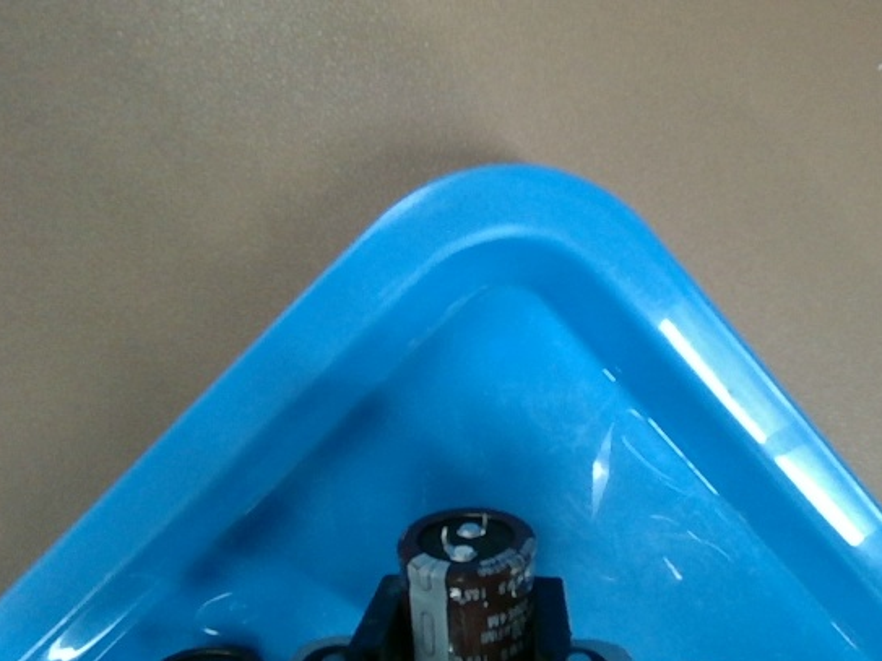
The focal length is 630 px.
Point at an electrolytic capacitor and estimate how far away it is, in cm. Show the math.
Location: (468, 630)
Edge pixels: (409, 631), (532, 630)
Apparent size = √((532 - 409)² + (631 - 630)²) = 123 px
Actual size ≈ 2.6 cm
Depth = focal length × actual size / apparent size = 630 × 2.6 / 123 = 13.3 cm
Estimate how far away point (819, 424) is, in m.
0.162
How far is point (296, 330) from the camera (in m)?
0.119
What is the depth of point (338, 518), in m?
0.158
